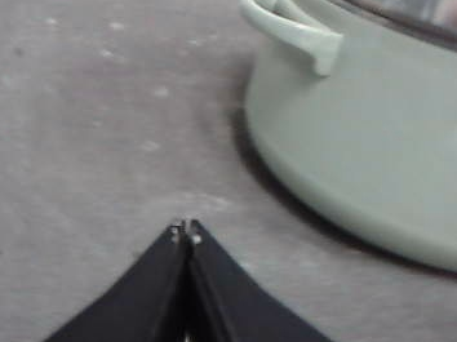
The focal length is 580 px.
Question: What advance is still needed to bring the fingertips level with the steamer @ (395,146), in centimeters? A rough figure will do.
Answer: 16 centimeters.

Question: For alignment with the steamer @ (395,146), what lateral step should the arm take, in centimeters? A rough figure will do.
Answer: Right by 11 centimeters.

